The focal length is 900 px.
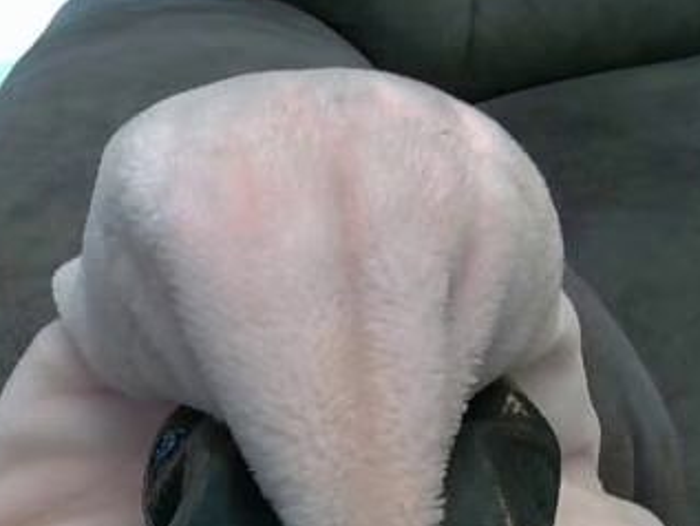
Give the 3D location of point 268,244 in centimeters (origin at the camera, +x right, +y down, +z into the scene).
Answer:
(-0.7, -0.2, 7.2)

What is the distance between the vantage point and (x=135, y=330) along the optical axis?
0.086 metres

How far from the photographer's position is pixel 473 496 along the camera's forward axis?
6.5 cm

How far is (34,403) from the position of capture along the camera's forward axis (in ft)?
0.418

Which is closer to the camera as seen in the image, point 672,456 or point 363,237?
point 363,237

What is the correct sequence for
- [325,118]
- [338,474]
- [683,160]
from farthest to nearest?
[683,160], [325,118], [338,474]

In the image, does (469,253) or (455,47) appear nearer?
(469,253)

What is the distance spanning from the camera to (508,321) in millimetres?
87

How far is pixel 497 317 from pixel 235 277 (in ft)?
0.085

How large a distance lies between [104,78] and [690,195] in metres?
0.313

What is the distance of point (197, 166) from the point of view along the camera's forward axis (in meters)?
0.078

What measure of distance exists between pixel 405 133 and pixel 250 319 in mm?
25

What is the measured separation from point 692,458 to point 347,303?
1.071 feet

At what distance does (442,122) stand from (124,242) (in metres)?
0.031

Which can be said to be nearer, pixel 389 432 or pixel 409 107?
pixel 389 432

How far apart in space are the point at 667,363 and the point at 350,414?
359 millimetres

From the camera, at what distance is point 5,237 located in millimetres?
265

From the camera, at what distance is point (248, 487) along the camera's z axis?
2.59 inches

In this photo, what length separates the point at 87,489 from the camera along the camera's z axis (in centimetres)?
12.3

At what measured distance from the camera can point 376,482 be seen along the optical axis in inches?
2.42

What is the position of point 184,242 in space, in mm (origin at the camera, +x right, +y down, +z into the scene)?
(-14, -2, 73)

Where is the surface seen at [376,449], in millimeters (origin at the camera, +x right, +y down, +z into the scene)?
(2, 13, 63)

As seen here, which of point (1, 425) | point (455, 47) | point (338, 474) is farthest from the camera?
point (455, 47)
